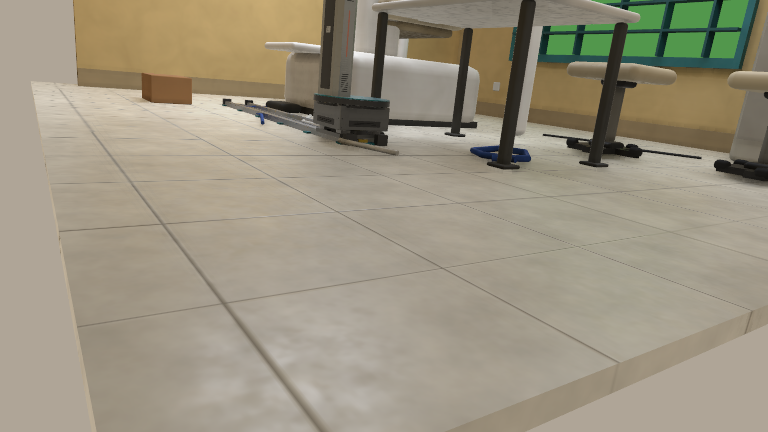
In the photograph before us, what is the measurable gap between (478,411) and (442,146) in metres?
2.651

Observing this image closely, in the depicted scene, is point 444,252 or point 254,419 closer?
point 254,419

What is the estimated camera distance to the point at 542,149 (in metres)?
3.554

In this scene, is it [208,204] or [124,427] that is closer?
[124,427]

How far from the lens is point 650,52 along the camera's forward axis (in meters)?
5.422

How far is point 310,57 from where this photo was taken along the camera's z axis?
4407 millimetres

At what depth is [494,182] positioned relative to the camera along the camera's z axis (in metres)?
2.106

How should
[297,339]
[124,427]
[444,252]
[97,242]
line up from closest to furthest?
[124,427]
[297,339]
[97,242]
[444,252]

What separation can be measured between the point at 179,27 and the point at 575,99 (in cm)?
462.1

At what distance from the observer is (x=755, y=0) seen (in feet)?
14.952

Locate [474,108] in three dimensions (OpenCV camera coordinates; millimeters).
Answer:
(828, -984, 4717)

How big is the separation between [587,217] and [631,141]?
13.059 ft

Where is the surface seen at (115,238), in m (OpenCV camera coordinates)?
(-0.547, 0.046, 1.049)

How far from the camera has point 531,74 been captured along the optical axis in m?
4.265

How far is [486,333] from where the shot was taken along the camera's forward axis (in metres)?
0.798

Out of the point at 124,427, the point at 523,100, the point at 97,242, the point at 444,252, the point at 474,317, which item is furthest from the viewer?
the point at 523,100

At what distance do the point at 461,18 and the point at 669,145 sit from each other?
302.4 cm

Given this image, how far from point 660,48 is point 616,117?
2.394 metres

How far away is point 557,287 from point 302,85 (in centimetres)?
389.8

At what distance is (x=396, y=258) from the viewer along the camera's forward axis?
1094 mm

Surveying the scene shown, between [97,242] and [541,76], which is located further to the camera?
[541,76]

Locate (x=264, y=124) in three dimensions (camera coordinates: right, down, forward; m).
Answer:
(-0.790, -0.605, 3.408)

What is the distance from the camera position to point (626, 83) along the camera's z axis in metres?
3.354
